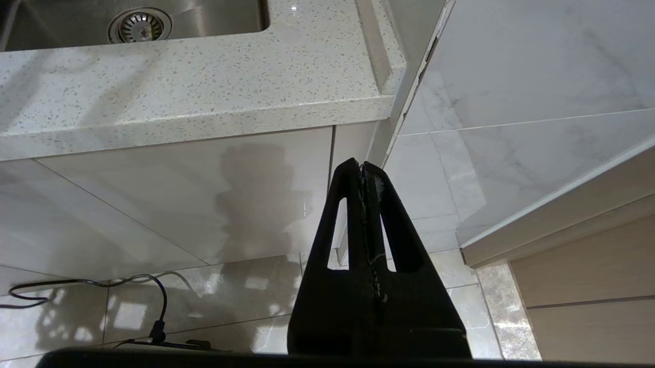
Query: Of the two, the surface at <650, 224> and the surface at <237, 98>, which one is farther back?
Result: The surface at <650, 224>
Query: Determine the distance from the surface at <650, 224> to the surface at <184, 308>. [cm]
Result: 111.0 centimetres
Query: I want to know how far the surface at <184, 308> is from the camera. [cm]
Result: 96.1 centimetres
